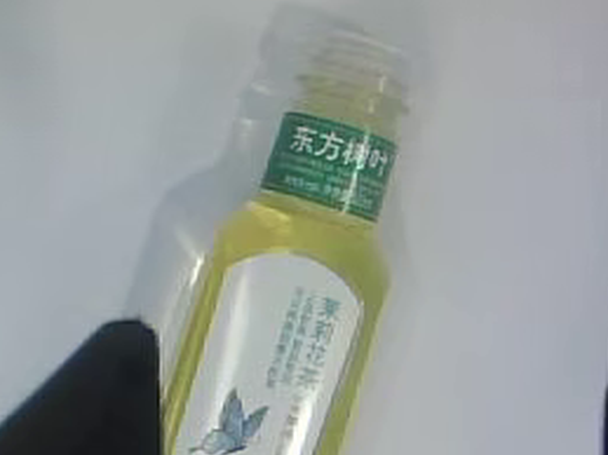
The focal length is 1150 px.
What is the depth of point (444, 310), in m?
0.416
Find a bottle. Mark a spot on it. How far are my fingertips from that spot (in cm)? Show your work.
Where the fingertips would meet: at (386, 401), depth ≈ 12.0 cm
Bottle: at (273, 352), depth ≈ 35.0 cm
Forward = object depth − fingertip depth = 35.0 − 12.0 = 23.0 cm
Right of the fingertips ≈ -3.0 cm
Down from the fingertips ≈ 4.6 cm
Distance = √(forward² + right² + down²) = √(23.0² + (-3.0)² + 4.6²) = 23.6 cm
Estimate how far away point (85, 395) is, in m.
0.099
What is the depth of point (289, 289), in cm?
35.3
